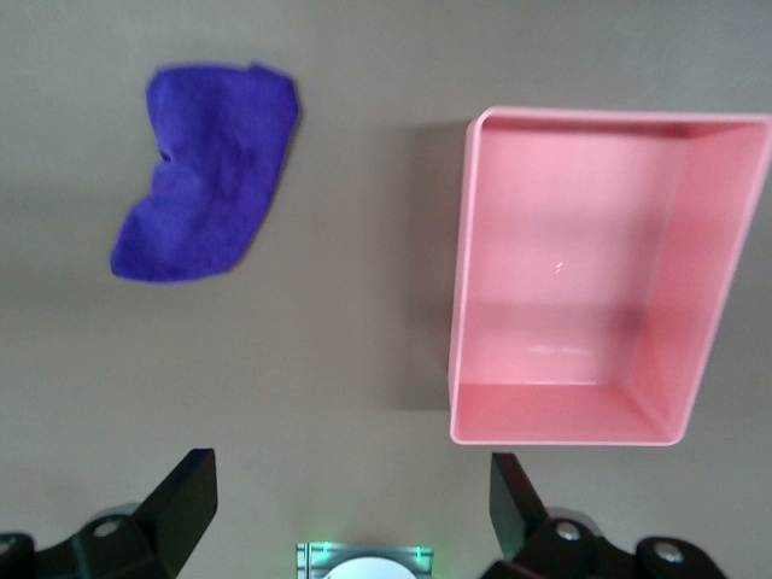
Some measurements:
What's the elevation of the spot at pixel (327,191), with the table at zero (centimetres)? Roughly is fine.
Approx. 0 cm

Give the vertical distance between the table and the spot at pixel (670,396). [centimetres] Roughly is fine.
Approx. 7 cm

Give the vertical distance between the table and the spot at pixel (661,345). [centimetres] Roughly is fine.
Approx. 4 cm

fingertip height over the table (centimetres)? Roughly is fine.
Approx. 36 cm

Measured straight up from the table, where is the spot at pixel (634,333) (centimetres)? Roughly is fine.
Approx. 0 cm

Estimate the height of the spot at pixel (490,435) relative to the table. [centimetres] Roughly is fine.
Approx. 9 cm

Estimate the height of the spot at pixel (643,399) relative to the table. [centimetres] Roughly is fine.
Approx. 4 cm

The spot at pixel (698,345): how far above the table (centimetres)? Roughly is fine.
Approx. 9 cm

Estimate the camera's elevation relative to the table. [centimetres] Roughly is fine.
Approx. 49 cm

